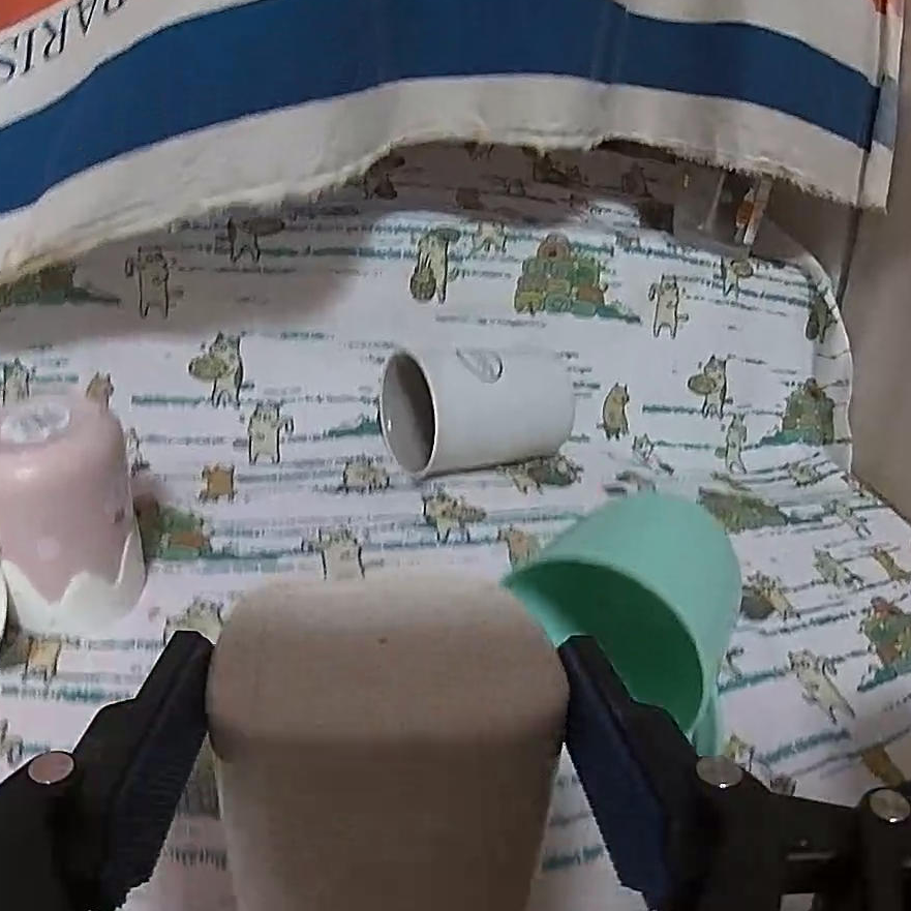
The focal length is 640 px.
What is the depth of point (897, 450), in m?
0.421
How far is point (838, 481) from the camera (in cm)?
45.7
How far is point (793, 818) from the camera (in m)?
0.063
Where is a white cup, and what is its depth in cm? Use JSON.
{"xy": [476, 414], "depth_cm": 37.7}
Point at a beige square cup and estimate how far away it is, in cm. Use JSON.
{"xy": [383, 781], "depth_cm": 9.6}
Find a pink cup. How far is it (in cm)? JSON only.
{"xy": [57, 512], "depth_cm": 24.2}
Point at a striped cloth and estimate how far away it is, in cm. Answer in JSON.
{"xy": [217, 26], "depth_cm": 25.3}
